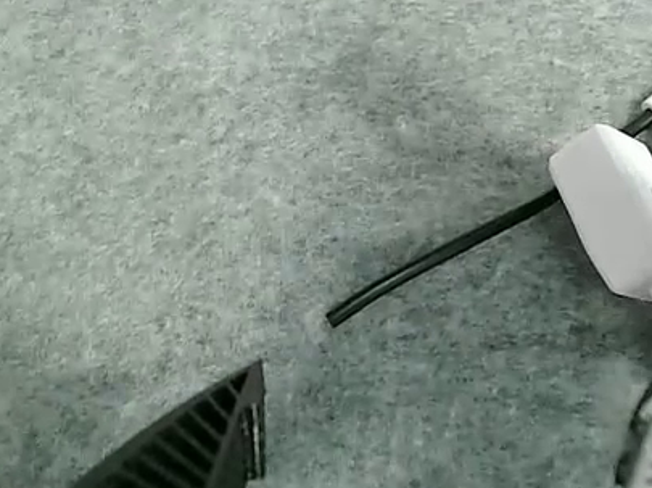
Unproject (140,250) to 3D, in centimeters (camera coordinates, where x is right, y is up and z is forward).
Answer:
(-6.3, -0.2, 24.6)

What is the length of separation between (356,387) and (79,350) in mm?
89

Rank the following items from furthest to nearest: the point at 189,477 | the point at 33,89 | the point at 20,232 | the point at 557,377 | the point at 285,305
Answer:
1. the point at 33,89
2. the point at 20,232
3. the point at 285,305
4. the point at 557,377
5. the point at 189,477

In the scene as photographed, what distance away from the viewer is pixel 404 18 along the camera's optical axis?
0.956 feet

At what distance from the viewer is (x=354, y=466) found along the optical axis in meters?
0.200

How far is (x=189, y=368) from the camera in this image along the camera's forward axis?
0.726 feet

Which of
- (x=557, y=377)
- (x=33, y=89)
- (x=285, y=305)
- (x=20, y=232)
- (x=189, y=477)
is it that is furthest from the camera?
(x=33, y=89)

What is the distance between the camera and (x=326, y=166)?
25.6 centimetres

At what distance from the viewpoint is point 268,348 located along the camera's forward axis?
0.728 feet

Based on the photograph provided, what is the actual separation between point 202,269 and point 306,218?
39 millimetres

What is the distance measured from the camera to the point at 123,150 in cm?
27.0

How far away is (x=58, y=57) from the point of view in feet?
0.989

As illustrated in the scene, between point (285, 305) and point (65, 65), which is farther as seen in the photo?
point (65, 65)

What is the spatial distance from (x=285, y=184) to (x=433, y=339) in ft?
0.251

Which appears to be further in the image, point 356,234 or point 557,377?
point 356,234

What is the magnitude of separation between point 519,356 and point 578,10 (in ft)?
0.477

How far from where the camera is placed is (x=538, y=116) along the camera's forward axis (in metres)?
0.258

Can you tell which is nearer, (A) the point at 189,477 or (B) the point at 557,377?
(A) the point at 189,477

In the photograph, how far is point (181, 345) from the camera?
226 millimetres

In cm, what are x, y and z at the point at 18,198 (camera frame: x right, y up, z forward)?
(-11.2, 1.6, 26.4)

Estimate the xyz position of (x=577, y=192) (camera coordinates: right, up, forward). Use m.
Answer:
(0.074, 0.015, 0.217)

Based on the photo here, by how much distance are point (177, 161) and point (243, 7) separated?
0.081 metres

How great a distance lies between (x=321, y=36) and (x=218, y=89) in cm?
4.6
